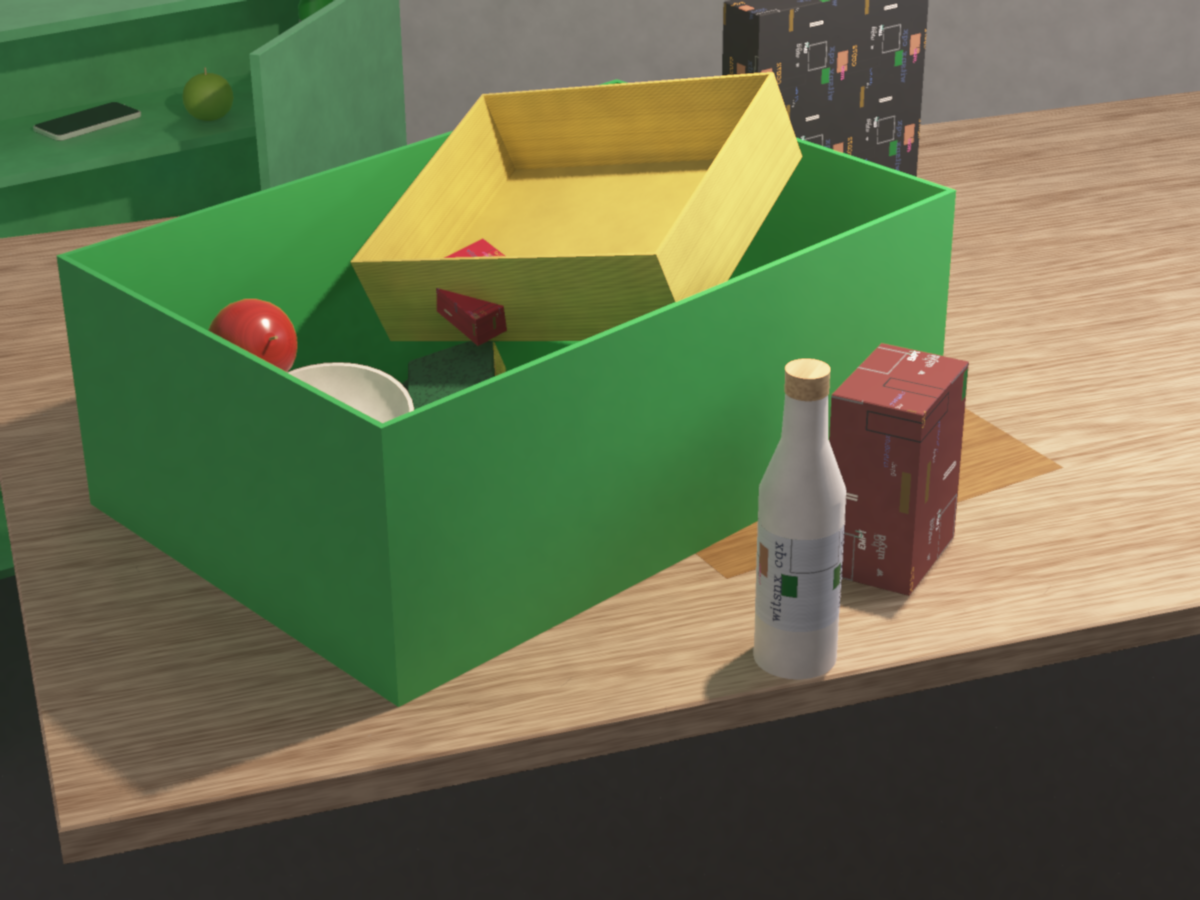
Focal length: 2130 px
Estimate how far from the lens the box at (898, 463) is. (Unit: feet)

5

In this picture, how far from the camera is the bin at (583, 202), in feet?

6

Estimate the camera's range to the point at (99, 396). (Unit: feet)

5

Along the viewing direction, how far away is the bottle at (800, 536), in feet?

5

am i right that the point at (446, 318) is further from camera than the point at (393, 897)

no

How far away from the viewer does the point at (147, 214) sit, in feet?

11

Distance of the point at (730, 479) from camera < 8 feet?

yes

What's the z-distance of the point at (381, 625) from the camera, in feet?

5

